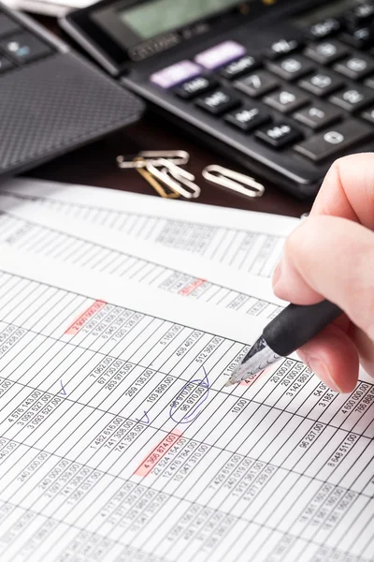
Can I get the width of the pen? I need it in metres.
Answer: 0.012 m
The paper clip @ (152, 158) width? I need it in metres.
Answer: 0.006 m
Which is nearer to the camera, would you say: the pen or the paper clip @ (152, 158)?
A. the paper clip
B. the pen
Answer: B. the pen
